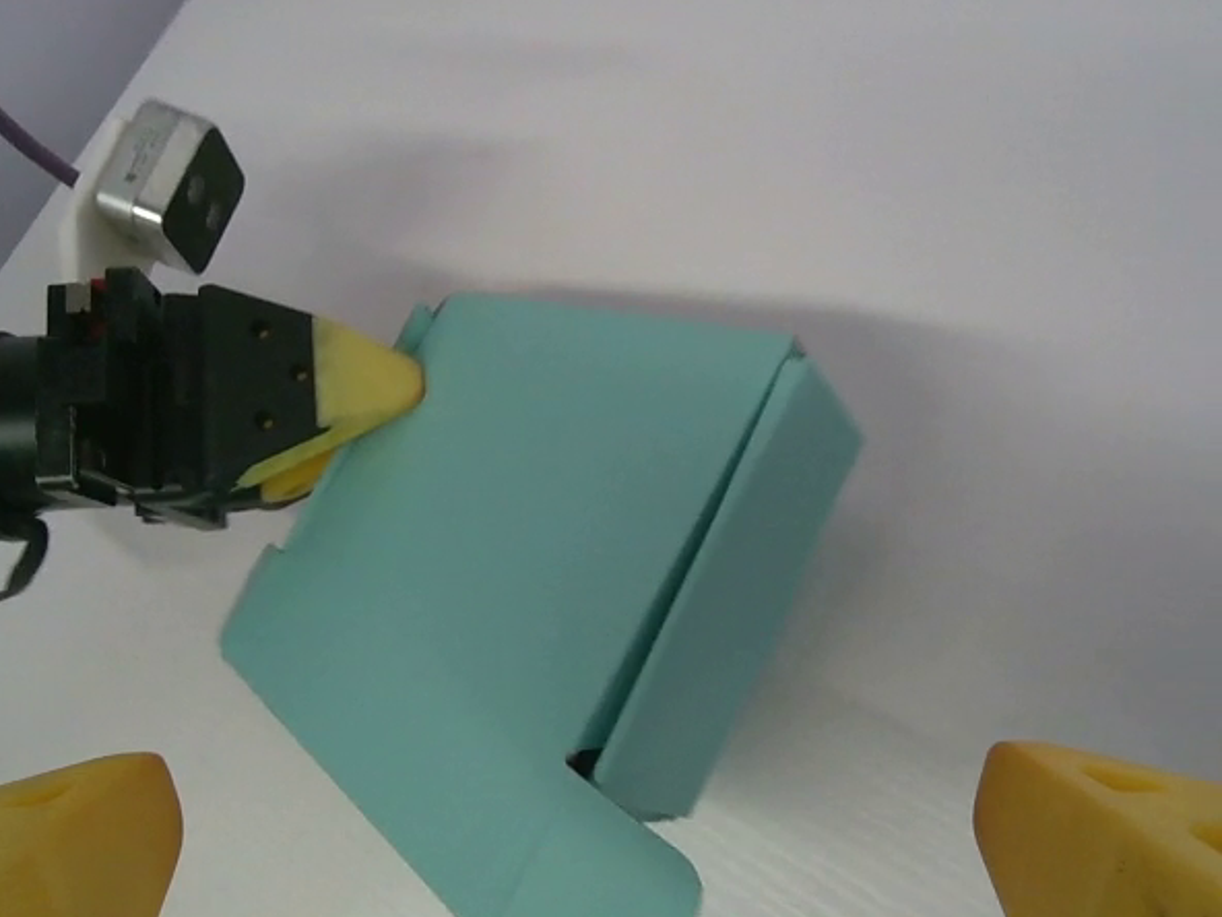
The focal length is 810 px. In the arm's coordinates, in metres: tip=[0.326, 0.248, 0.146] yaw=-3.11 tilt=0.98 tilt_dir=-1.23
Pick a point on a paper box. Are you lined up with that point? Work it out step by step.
Paper box: pixel (523, 548)
Spot straight below the gripper: (794, 832)
Gap right in the picture ≈ -0.039 m
Gap up in the picture ≈ 0.057 m
Picture right, in the arm's axes = (cos(yaw), sin(yaw)) = (cos(-3.11), sin(-3.11)) = (-1.000, -0.032)
Picture up, in the arm's axes = (-sin(yaw), cos(yaw)) = (0.032, -1.000)
Move = gap right * picture right + gap up * picture up = -0.039 * (-1.000, -0.032) + 0.057 * (0.032, -1.000) = (0.041, -0.056) m
Target = tip + move = (0.326, 0.248) + (0.041, -0.056) = (0.367, 0.192) m
Distance to move = sqrt(0.041^2 + (-0.056)^2) = 0.069 m
Lined up (within 0.02 m)? 0.069 >= 0.02, so no
